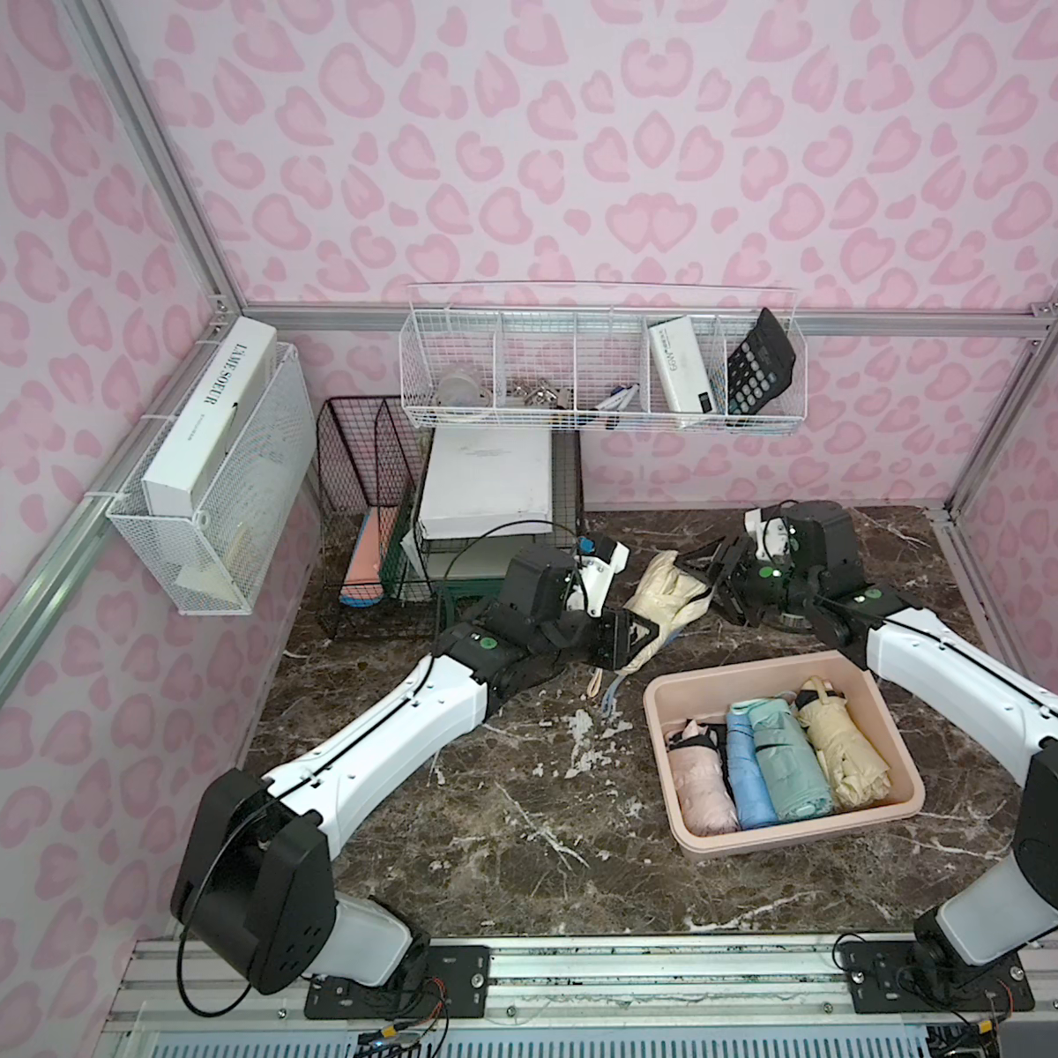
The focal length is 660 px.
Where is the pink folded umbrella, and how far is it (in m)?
(707, 793), 0.816 m
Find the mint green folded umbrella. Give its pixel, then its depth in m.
(795, 785), 0.768 m
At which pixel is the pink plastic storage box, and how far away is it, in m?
(766, 749), 0.821 m
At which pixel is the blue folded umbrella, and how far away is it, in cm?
(755, 808), 79.3 cm
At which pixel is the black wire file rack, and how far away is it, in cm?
(392, 556), 107.6 cm
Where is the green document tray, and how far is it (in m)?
(484, 562), 0.626 m
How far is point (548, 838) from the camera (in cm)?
85.5
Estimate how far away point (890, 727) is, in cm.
79.6
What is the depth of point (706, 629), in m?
1.061
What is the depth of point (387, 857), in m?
0.845
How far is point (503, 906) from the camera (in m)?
0.806
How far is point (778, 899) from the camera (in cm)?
80.8
